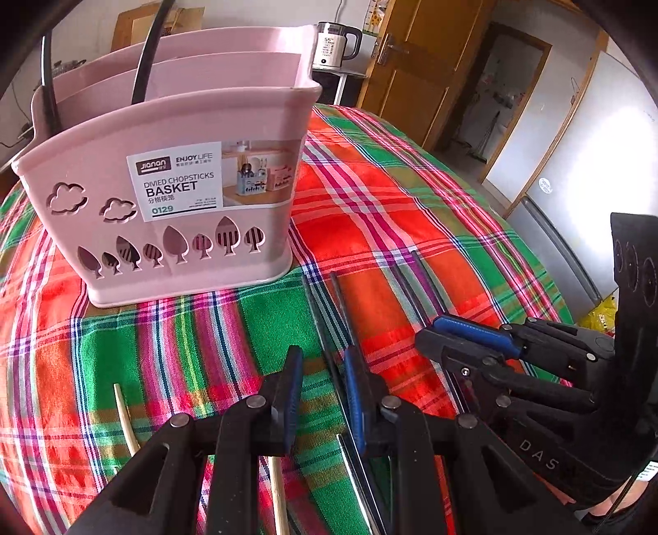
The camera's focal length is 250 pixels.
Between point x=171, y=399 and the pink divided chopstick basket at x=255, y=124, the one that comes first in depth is the pink divided chopstick basket at x=255, y=124.
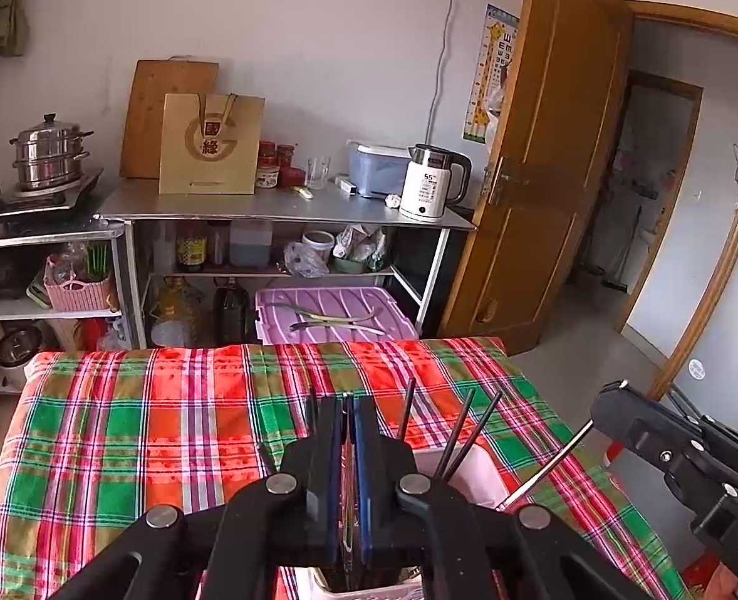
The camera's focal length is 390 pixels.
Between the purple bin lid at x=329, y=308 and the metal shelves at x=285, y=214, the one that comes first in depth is the metal shelves.
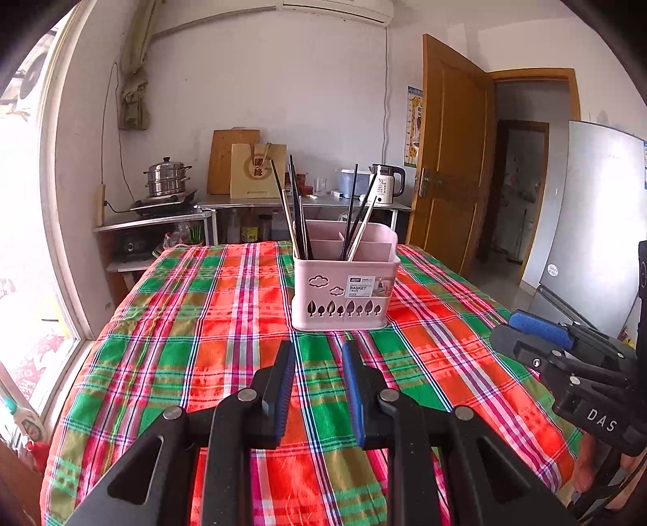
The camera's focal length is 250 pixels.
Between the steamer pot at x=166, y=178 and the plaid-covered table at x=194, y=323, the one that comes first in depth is the plaid-covered table.
